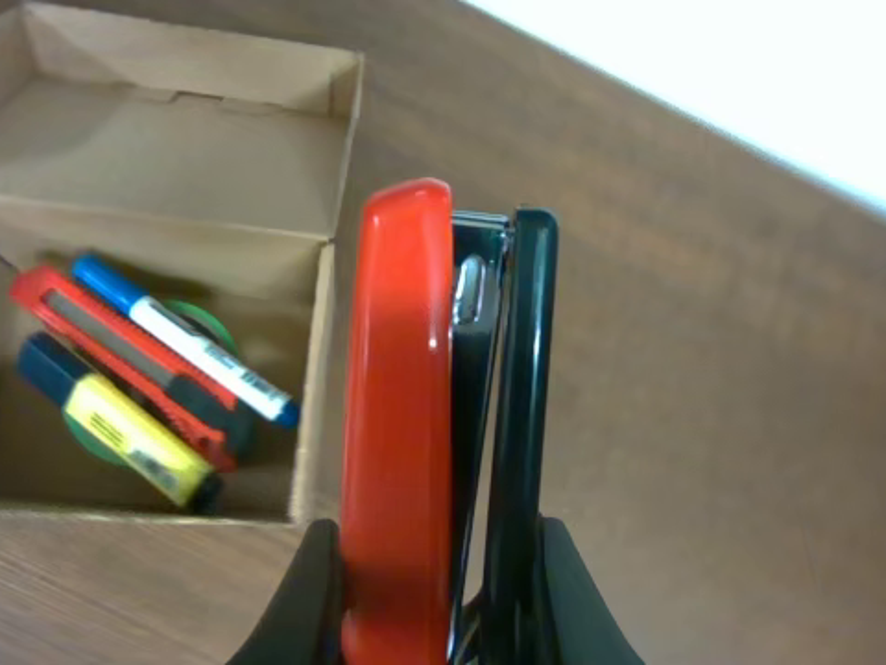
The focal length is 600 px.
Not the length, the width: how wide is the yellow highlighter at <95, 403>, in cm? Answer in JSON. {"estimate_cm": 2.5}
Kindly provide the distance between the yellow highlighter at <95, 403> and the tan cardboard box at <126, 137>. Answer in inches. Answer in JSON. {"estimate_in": 5.7}
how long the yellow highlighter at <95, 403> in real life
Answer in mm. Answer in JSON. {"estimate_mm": 121}
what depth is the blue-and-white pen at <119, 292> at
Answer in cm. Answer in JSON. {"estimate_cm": 31.0}
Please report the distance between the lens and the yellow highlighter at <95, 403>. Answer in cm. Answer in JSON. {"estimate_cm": 28.7}
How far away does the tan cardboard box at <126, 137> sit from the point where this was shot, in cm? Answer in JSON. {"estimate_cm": 32.3}
